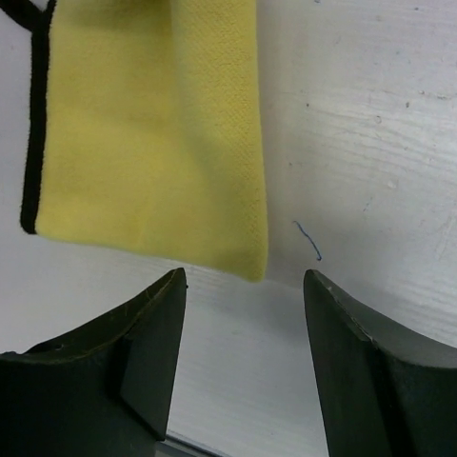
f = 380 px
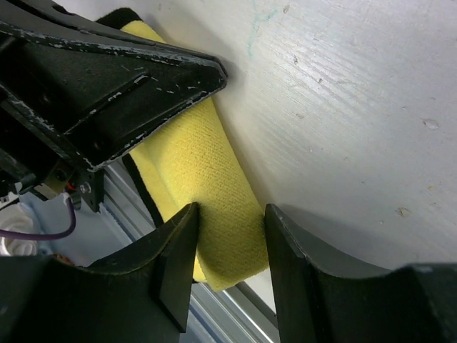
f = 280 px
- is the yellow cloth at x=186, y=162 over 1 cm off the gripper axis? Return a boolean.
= true
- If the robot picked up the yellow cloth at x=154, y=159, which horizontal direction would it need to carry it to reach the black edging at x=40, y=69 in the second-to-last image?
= left
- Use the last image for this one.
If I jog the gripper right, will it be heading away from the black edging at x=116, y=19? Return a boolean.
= true
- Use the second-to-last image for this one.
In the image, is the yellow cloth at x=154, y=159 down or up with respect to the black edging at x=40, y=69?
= down
